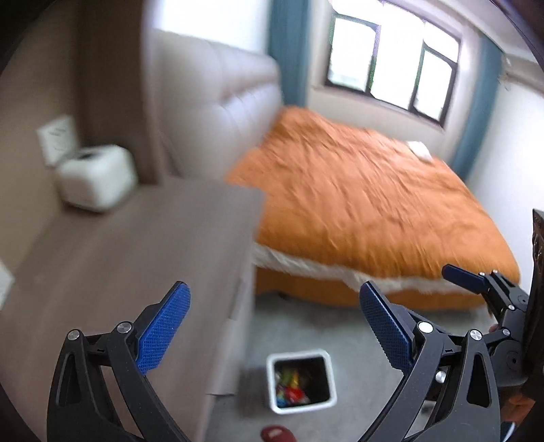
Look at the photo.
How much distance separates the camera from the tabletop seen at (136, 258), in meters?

Roughly 0.236m.

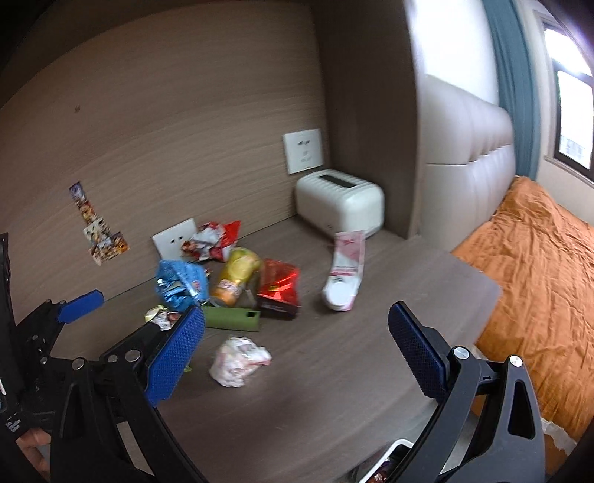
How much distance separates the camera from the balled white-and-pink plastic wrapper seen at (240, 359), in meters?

Roughly 0.215m.

